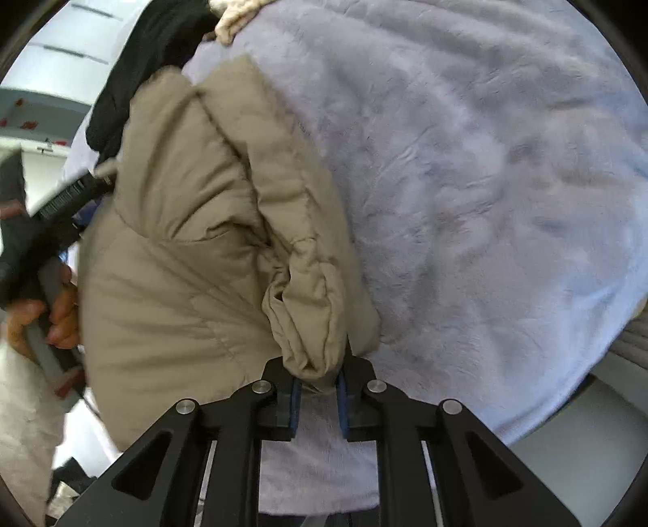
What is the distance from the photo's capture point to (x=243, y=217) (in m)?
0.118

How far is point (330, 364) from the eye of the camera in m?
0.084

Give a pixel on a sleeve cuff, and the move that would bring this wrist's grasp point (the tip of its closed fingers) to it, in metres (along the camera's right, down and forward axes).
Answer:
[312, 324], offset (-0.004, -0.022, -0.042)

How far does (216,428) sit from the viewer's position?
0.197 feet

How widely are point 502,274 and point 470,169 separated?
70mm

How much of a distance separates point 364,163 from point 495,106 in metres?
0.116

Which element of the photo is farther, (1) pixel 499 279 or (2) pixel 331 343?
(1) pixel 499 279

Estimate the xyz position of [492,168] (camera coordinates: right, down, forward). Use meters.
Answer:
(0.112, -0.073, 0.125)

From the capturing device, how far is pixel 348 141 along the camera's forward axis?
166mm

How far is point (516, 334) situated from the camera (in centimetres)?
12.0

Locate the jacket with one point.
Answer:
(195, 227)

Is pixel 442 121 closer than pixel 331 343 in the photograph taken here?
No

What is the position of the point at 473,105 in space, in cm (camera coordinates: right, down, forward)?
(11.0, -12.6, 12.4)

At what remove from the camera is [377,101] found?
0.508 ft

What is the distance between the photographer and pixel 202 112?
12.7 cm

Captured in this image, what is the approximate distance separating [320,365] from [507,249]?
0.132 meters

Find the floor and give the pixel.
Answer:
(587, 446)

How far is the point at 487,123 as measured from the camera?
122 millimetres

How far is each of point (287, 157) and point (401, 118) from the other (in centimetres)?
10.4

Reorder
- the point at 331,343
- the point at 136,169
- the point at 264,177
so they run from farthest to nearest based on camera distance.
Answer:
the point at 136,169 → the point at 264,177 → the point at 331,343
